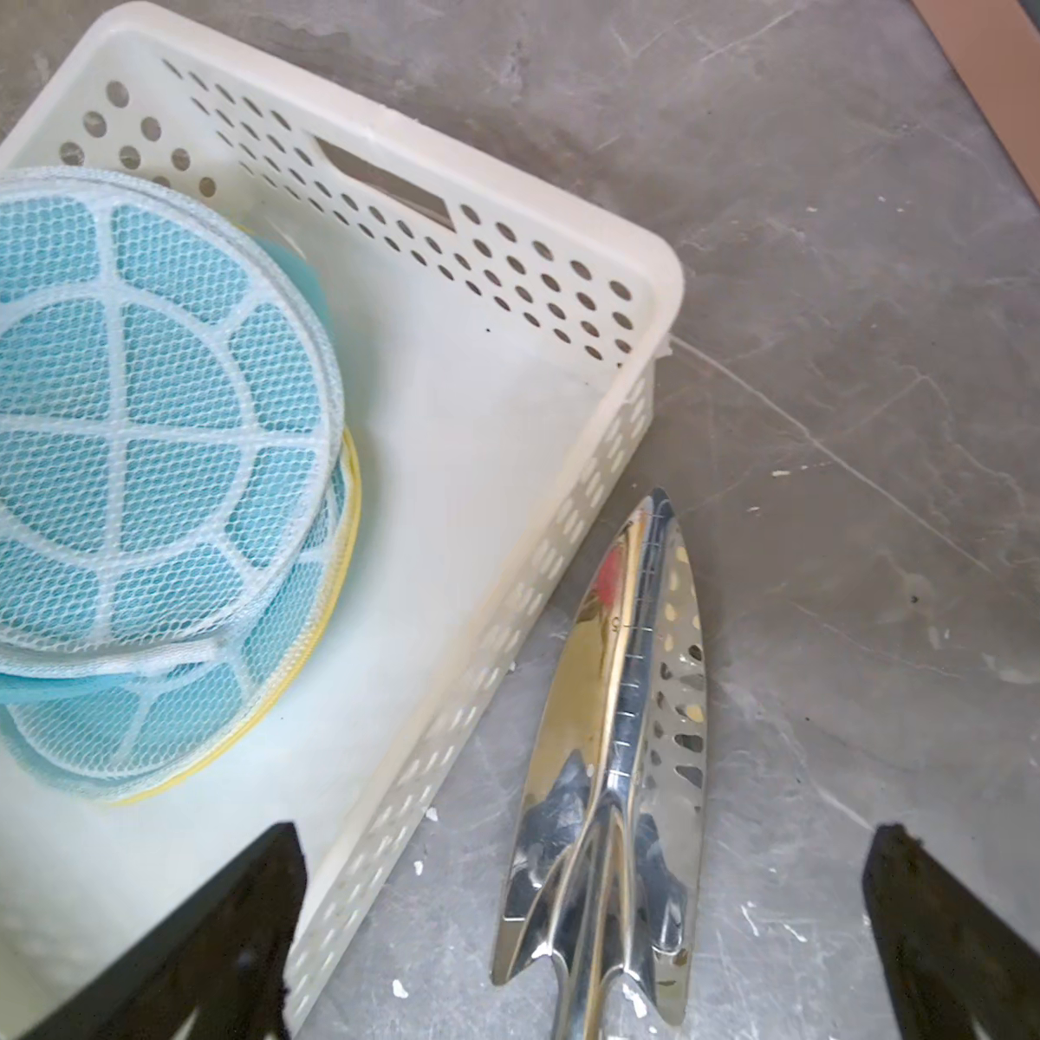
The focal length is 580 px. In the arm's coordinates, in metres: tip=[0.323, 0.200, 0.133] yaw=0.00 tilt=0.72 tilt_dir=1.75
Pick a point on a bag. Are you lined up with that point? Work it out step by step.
Bag: at (67, 431)
Spot straight below the gripper: (628, 762)
Offset right in the image ≈ -0.205 m
Offset up in the image ≈ 0.108 m
Image right, in the arm's axes = (cos(yaw), sin(yaw)) = (cos(0.00), sin(0.00)) = (1.000, 0.000)
Image up, in the arm's axes = (-sin(yaw), cos(yaw)) = (0.000, 1.000)
Move = offset right × image right + offset up × image up = -0.205 × (1.000, 0.000) + 0.108 × (0.000, 1.000) = (-0.205, 0.108) m
New position = tip + move = (0.323, 0.200) + (-0.205, 0.108) = (0.118, 0.308) m
Distance to move = √((-0.205)² + 0.108²) = 0.232 m
Lined up (within 0.02 m)? 0.232 ≥ 0.02, so no
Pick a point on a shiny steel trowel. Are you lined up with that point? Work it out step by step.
Shiny steel trowel: at (614, 722)
Spot straight below the gripper: (628, 762)
Offset right in the image ≈ -0.005 m
Offset up in the image ≈ 0.013 m
Image right, in the arm's axes = (cos(yaw), sin(yaw)) = (cos(0.00), sin(0.00)) = (1.000, 0.000)
Image up, in the arm's axes = (-sin(yaw), cos(yaw)) = (0.000, 1.000)
Move = offset right × image right + offset up × image up = -0.005 × (1.000, 0.000) + 0.013 × (0.000, 1.000) = (-0.005, 0.013) m
New position = tip + move = (0.323, 0.200) + (-0.005, 0.013) = (0.318, 0.213) m
Distance to move = √((-0.005)² + 0.013²) = 0.014 m
Lined up (within 0.02 m)? 0.014 < 0.02, so yes
